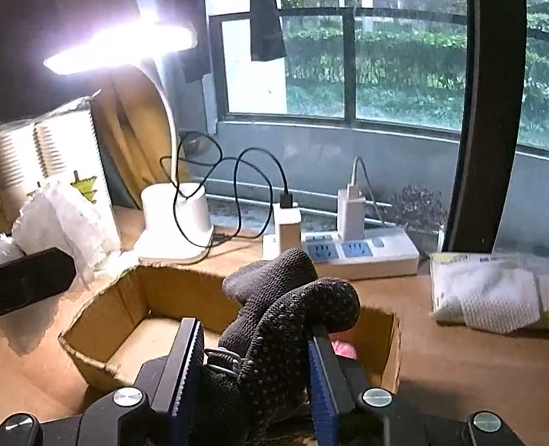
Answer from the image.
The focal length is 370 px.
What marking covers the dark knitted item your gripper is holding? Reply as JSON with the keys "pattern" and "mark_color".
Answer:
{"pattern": "small dots", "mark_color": "light grey"}
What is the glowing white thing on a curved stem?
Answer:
A desk lamp
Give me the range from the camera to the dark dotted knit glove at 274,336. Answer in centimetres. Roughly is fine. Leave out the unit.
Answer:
11
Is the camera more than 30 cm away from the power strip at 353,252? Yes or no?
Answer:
Yes.
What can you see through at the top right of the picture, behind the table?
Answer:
A window
